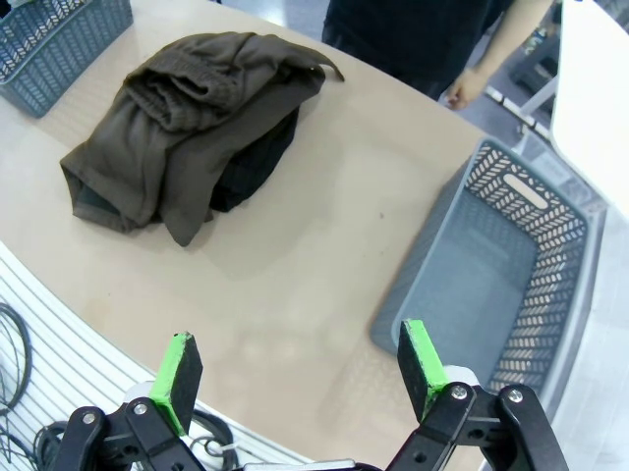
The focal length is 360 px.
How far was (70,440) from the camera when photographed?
0.068 meters

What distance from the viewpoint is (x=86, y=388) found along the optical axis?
51.0 centimetres

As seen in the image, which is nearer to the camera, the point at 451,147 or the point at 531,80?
the point at 451,147

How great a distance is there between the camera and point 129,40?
0.544m

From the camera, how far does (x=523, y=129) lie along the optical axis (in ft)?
5.512

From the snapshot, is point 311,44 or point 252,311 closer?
point 252,311

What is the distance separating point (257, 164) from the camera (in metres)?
0.443

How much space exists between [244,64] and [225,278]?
276 millimetres

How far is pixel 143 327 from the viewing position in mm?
424

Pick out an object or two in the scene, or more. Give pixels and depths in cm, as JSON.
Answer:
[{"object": "black garment", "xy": [251, 162], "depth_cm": 42.6}]

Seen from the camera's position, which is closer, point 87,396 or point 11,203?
point 11,203

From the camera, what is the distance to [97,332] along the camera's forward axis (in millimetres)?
413

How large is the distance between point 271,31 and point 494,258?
1.815 ft

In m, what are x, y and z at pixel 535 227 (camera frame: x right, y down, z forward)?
(0.355, -0.022, 0.499)

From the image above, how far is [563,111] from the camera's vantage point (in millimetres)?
653

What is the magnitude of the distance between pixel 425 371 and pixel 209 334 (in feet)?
1.242

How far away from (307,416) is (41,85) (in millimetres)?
664

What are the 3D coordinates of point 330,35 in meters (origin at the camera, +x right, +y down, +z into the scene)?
(0.040, -0.477, 0.737)
